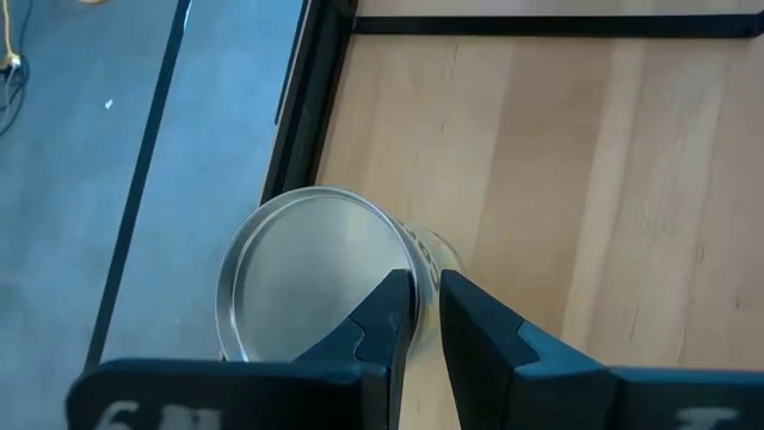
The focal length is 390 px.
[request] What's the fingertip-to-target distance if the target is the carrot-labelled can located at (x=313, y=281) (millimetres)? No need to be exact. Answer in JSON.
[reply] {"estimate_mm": 35}
